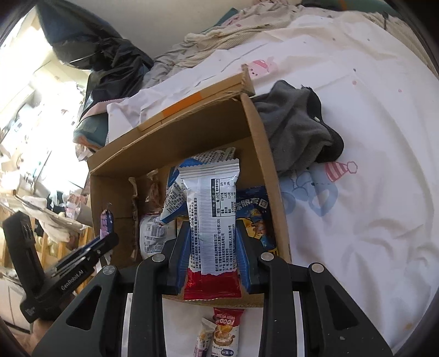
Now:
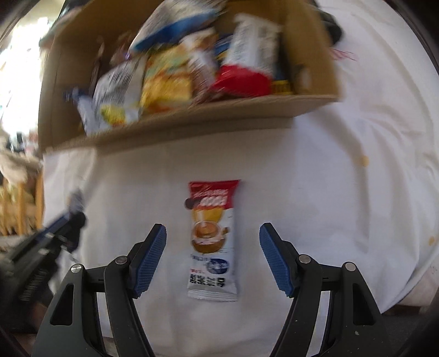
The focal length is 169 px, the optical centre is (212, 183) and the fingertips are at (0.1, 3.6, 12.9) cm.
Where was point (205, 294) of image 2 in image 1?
out of view
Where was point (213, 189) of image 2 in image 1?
[227, 315]
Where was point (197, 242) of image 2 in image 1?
[216, 340]
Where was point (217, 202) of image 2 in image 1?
[229, 322]
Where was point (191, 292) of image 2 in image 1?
out of view
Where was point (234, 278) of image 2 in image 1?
out of view
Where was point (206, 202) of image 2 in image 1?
[222, 321]
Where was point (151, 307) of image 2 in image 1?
out of view
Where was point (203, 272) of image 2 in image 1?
[218, 354]
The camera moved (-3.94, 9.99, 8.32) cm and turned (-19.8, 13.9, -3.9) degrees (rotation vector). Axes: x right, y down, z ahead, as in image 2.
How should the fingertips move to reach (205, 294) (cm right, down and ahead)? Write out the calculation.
Same point in image 1: out of view, so can't triangulate
Estimated depth ≈ 12.0 cm
Right of the camera ≈ -0.6 cm
Down from the camera ≈ 9.4 cm
From the fingertips = (right, down, depth) - fingertips = (-0.6, 9.4, 12.0) - (0.1, 3.6, 12.9) = (-0.7, 5.8, -0.9) cm
Between the fingers? no
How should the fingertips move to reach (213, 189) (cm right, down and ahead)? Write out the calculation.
Same point in image 1: (227, 315)
Lens distortion: too large to triangulate
Estimated depth ≈ 13.6 cm
Right of the camera = (x - centre x) · depth / focal length = (213 - 212) · 13.6 / 169 = 0.1 cm
Down from the camera = (y - centre y) · depth / focal length = (189 - 183) · 13.6 / 169 = 0.5 cm
From the fingertips = (right, down, depth) - fingertips = (0.1, 0.5, 13.6) - (0.1, 3.6, 12.9) = (0.0, -3.1, 0.7) cm
Between the fingers? no
